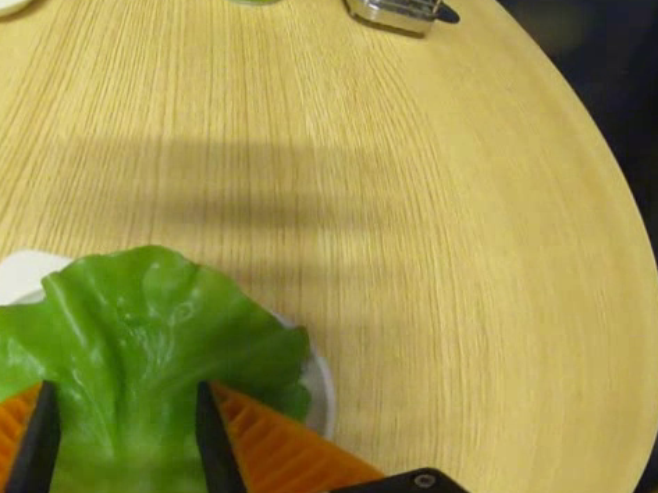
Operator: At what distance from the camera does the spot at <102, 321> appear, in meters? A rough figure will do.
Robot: Approximately 0.14 meters.
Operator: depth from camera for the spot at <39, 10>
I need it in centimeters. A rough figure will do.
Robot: Depth: 24 centimeters.
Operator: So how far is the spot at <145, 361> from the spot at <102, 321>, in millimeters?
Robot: Looks like 22 millimeters.
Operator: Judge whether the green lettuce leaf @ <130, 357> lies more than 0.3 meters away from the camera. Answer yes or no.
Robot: no
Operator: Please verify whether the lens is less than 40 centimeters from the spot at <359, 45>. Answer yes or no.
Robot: yes
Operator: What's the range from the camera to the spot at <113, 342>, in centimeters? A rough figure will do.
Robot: I'd estimate 14 centimeters.
